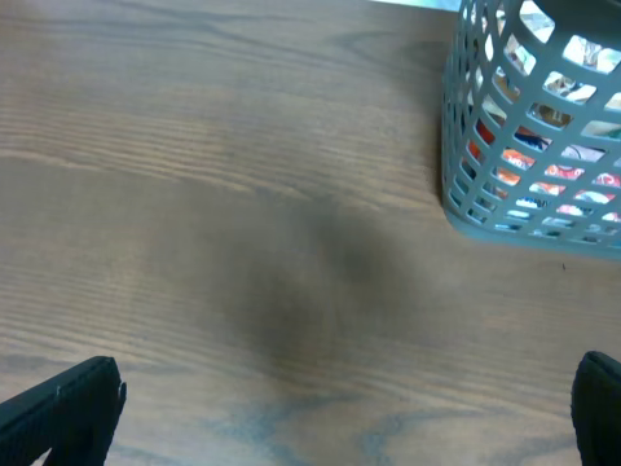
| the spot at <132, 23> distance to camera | 55.2 centimeters |
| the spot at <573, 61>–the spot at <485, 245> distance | 23.3 centimeters |
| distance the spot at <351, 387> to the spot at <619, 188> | 25.0 centimeters |
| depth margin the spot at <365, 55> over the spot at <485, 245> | 12.6 centimeters |
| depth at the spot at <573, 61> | 20.9 centimeters |
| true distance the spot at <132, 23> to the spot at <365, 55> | 30.8 centimeters |
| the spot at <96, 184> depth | 43.2 centimeters |
